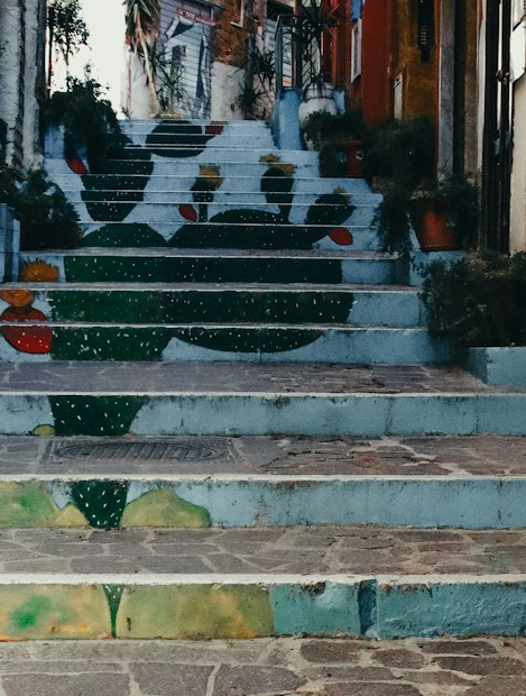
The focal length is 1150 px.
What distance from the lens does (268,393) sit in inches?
203

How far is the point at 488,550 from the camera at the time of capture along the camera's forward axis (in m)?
3.98

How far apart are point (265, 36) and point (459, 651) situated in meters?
26.7

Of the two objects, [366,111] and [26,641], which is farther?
[366,111]

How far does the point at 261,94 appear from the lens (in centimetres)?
2726

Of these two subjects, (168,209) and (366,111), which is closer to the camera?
(168,209)

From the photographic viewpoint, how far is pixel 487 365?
217 inches

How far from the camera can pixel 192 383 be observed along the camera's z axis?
17.6 feet

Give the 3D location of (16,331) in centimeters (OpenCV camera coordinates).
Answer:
(-129, -9, 595)

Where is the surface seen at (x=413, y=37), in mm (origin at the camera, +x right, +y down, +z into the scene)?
(1296, -2693, 10079)

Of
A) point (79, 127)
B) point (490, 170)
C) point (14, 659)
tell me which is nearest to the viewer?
point (14, 659)

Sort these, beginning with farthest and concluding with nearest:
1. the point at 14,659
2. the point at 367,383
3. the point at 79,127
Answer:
the point at 79,127 > the point at 367,383 > the point at 14,659

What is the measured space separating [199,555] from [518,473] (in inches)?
50.6

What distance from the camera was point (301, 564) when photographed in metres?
3.78

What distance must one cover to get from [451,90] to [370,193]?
111cm

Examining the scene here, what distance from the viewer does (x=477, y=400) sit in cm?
516

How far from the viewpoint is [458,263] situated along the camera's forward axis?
599cm

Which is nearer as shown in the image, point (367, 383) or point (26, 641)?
point (26, 641)

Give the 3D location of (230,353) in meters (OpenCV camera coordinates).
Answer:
(-0.17, 0.03, 6.06)

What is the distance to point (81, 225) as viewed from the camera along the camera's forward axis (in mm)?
8196

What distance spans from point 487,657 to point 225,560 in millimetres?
877

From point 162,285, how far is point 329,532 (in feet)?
10.1

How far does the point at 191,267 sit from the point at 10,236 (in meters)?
1.15
